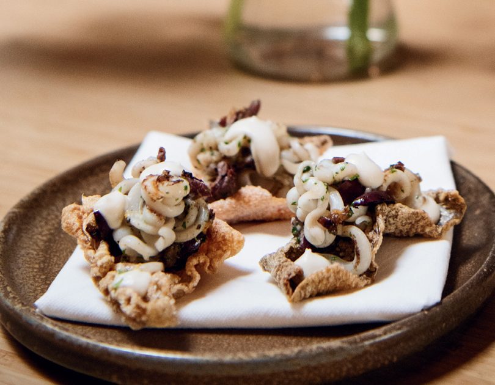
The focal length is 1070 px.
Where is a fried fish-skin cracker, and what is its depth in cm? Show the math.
Pixel: (159, 281)
Edges: (63, 228), (213, 272)
Apparent size = √((213 − 63)² + (272 − 228)²) = 156 px
Real size ≈ 5.8 cm
Depth = focal length × real size / apparent size = 1070 × 5.8 / 156 = 39.8 cm
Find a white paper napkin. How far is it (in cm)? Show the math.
Pixel: (258, 290)
Edges: (38, 308), (450, 235)
Apparent size = √((450 − 38)² + (308 − 235)²) = 418 px
Real size ≈ 15.7 cm
Depth = focal length × real size / apparent size = 1070 × 15.7 / 418 = 40.2 cm
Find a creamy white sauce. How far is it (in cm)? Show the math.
Pixel: (258, 143)
Edges: (241, 119), (277, 169)
Apparent size = √((277 − 241)² + (169 − 119)²) = 62 px
Real size ≈ 2.7 cm
Depth = focal length × real size / apparent size = 1070 × 2.7 / 62 = 46.6 cm
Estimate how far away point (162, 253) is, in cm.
40.8
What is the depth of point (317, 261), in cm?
39.9
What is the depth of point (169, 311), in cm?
38.1
